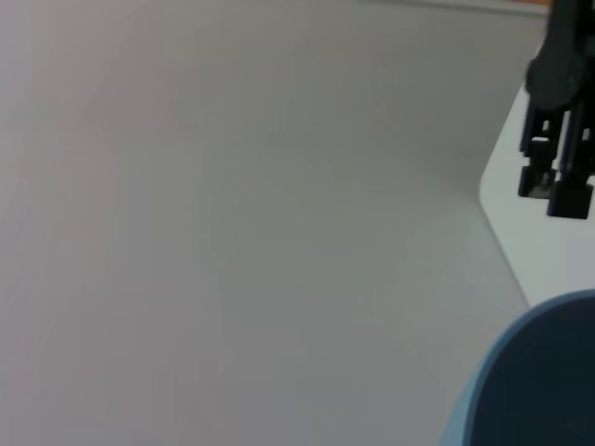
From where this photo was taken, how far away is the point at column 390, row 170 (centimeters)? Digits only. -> 77.7
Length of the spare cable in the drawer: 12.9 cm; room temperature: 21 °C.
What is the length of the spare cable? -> 12.9 cm
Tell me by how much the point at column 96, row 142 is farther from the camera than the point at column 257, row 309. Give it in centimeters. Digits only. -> 15.5
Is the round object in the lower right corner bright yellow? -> No, it's blue.
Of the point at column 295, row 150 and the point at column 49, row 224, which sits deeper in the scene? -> point at column 295, row 150
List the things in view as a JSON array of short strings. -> ["pale grey surface", "round blue object", "black gripper part", "white flat shape"]
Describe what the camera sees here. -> Most of the view is a plain, pale grey surface, slightly blurry and empty. A round dark blue object with a lighter blue rim is partly visible in the lower right, and a black jointed part, probably the gripper, reaches in from the upper right. A white flat shape sits behind them at the right edge.
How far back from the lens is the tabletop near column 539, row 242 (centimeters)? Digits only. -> 61.8
